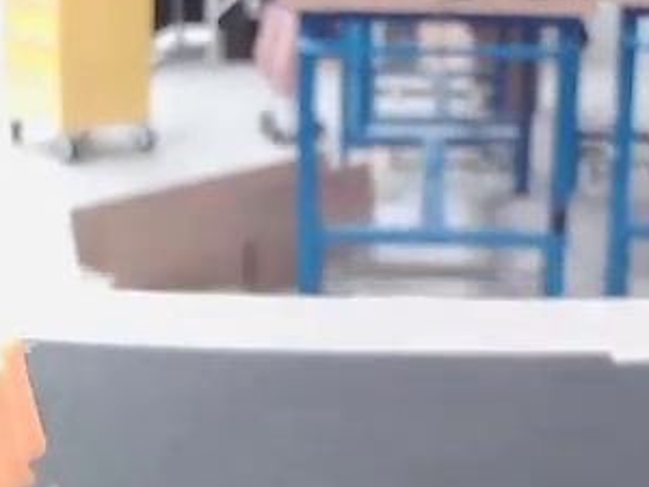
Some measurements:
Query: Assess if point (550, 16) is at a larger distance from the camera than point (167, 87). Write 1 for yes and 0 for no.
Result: 0
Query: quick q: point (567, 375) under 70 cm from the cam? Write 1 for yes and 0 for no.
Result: 0
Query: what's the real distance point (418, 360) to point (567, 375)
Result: approx. 13 cm
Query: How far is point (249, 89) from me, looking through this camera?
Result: approx. 681 cm
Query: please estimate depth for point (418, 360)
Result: approx. 101 cm
